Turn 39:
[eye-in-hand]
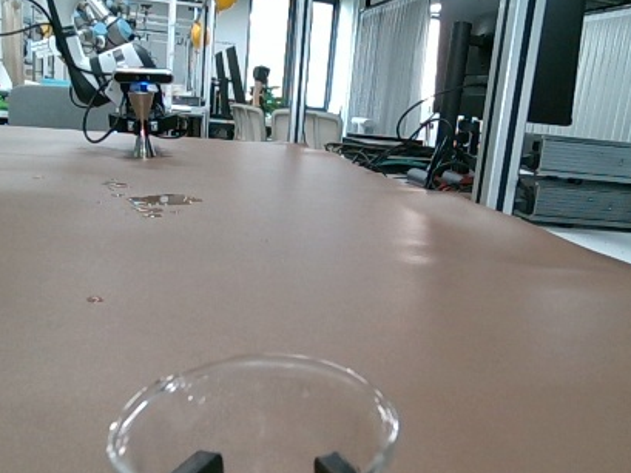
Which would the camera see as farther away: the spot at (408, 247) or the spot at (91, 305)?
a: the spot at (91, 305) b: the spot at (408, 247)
b
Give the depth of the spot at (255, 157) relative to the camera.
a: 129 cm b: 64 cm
a
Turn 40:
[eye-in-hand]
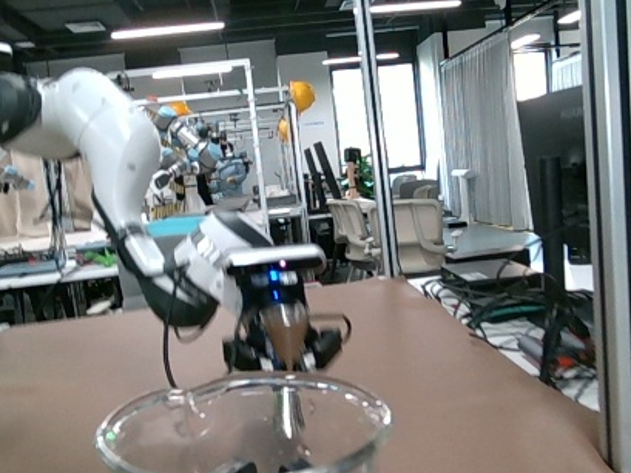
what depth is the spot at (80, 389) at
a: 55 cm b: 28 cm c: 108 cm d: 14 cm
c
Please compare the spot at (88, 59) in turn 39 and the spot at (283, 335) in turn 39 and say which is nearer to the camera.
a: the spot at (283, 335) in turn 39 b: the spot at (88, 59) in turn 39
a
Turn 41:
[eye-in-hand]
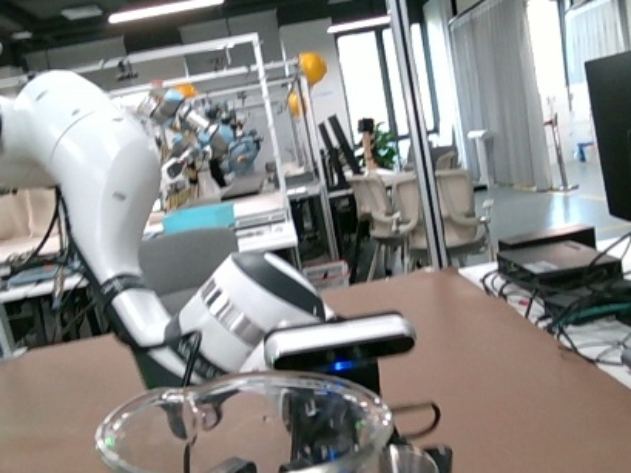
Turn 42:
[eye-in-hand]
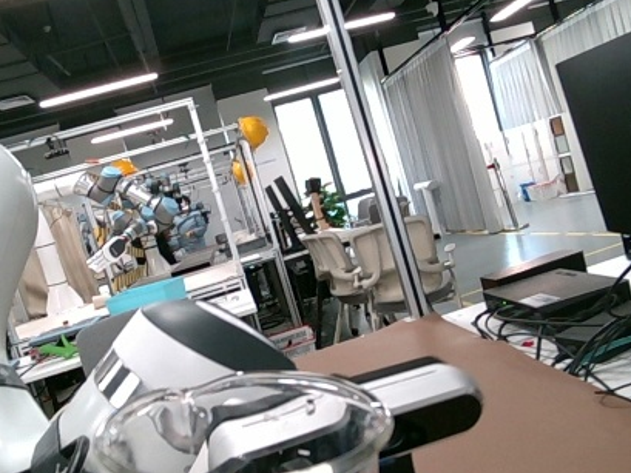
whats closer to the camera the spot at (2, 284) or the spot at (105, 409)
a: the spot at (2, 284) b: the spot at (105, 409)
b
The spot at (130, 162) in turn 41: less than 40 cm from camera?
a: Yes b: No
b
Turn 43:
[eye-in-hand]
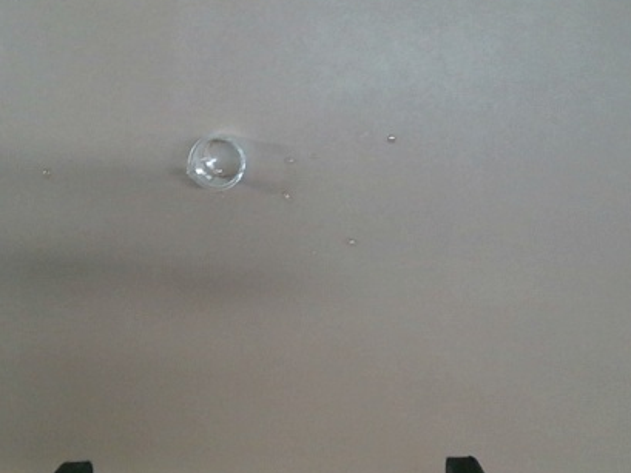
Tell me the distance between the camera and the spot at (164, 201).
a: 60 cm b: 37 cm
a
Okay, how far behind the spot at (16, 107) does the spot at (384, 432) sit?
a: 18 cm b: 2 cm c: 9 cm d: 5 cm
c
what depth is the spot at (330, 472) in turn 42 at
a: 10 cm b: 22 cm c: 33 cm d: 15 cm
a
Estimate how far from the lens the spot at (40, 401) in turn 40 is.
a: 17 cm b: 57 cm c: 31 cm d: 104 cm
d
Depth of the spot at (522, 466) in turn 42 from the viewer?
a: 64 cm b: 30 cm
a
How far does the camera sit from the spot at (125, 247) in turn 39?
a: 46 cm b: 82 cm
a
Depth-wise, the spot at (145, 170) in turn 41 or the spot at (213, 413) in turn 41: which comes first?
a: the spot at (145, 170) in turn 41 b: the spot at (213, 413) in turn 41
b
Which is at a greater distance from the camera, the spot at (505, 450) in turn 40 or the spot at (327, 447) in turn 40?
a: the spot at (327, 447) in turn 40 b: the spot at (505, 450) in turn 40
b
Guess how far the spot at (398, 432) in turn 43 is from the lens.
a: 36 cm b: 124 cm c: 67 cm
c
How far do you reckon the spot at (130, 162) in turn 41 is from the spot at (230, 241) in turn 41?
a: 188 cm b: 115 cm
a
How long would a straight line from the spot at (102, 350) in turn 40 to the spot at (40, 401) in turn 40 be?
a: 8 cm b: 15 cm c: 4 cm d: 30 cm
d
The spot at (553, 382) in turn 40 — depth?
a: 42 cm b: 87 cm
b
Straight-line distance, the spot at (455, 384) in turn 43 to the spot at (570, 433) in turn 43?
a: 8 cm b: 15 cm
b
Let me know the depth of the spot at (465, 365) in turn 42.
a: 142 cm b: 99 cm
b
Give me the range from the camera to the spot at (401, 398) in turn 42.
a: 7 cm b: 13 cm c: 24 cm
c
